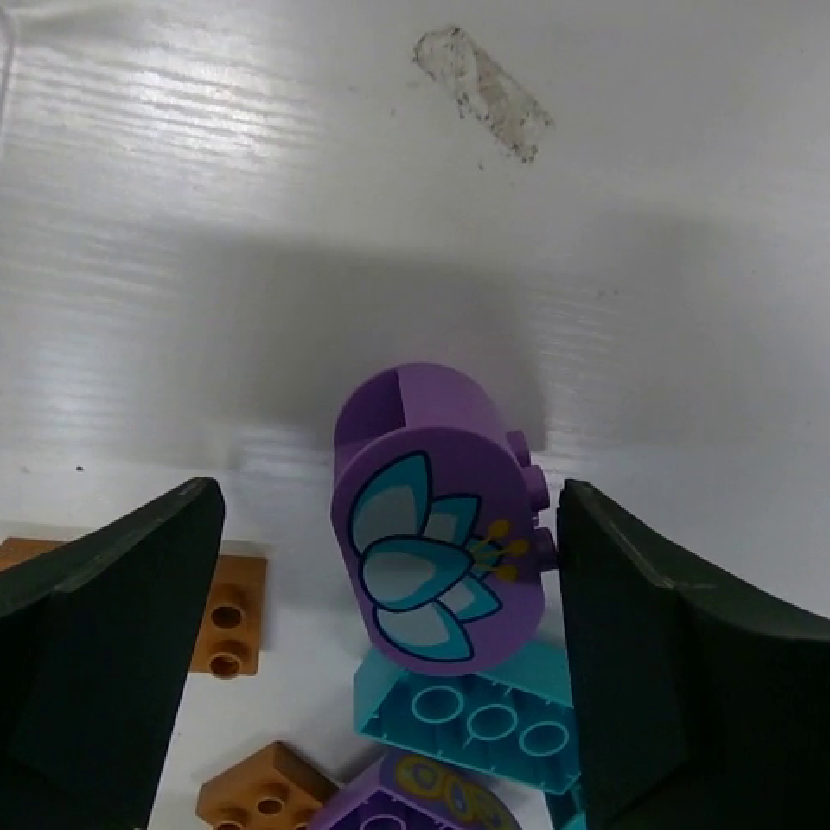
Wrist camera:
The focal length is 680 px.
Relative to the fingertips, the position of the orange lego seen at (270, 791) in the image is lower.
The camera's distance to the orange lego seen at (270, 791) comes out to 195 millimetres.
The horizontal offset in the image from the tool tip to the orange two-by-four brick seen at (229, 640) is 37 millimetres to the left.
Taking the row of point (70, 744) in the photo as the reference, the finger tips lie above it.
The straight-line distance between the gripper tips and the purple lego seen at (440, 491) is 26 millimetres.
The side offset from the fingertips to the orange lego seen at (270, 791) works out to 31 millimetres to the left.
